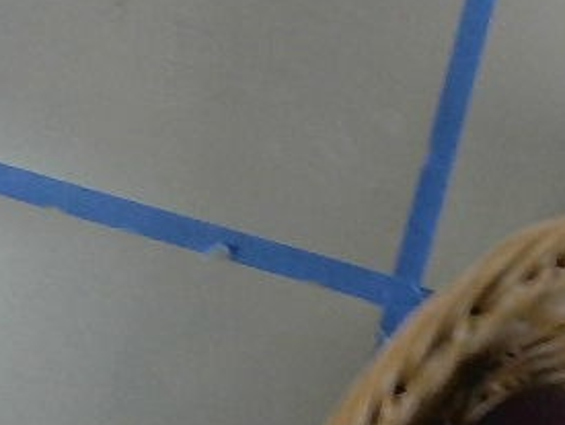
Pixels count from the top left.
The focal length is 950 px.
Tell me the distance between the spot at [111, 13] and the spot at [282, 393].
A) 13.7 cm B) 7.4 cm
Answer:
A)
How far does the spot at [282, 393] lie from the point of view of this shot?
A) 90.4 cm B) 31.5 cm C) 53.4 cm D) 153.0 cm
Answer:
B)
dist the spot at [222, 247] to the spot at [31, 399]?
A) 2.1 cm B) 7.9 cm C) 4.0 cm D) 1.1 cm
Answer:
B)
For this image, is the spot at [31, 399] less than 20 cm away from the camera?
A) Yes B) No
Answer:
B)
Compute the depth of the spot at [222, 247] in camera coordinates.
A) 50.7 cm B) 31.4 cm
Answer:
B)
